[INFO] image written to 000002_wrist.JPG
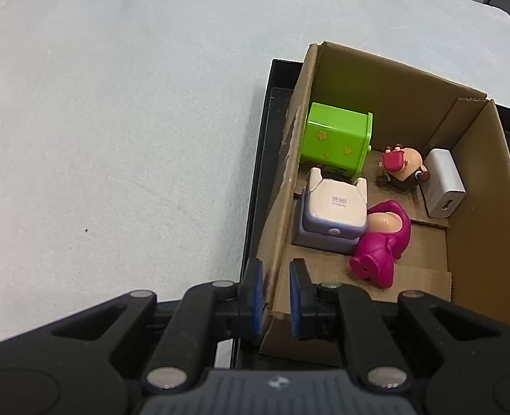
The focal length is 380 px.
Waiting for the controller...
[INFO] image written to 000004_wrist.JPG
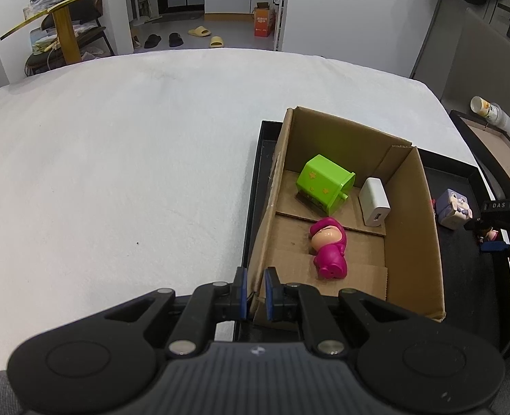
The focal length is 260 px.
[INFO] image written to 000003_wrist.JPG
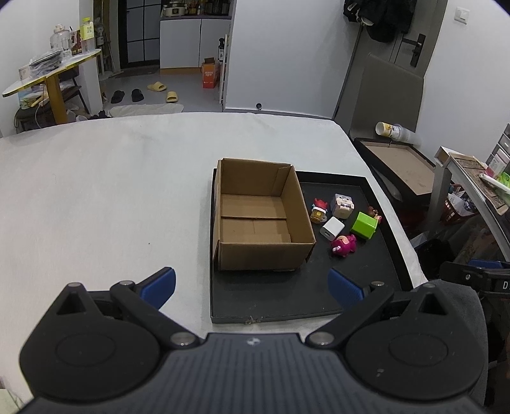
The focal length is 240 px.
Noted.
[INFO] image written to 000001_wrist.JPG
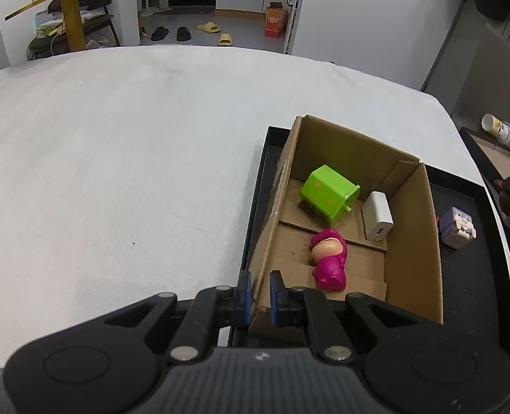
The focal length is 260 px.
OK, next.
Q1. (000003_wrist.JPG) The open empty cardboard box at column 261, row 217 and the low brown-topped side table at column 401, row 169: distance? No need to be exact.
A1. Roughly 25 in in a straight line.

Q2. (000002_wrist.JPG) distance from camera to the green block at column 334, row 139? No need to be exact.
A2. Maybe 10 in.

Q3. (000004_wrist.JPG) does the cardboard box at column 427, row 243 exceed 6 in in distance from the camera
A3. yep

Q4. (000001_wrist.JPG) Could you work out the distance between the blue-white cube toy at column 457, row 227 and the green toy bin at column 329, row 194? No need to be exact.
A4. The distance is about 8 in.

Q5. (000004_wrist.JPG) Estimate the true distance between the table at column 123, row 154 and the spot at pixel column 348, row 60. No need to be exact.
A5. My estimate is 60 in.

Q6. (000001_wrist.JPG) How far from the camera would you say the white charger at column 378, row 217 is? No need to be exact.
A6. About 10 in.

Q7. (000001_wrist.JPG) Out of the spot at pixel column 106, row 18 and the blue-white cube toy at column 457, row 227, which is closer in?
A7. The blue-white cube toy at column 457, row 227.

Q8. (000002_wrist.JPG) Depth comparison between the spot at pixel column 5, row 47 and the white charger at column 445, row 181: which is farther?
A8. My answer is the spot at pixel column 5, row 47.

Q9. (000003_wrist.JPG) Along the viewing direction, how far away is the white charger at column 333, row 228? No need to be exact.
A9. The camera is 19 in from the white charger at column 333, row 228.

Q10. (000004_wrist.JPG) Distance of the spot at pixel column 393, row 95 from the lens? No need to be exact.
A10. Somewhere near 20 in.

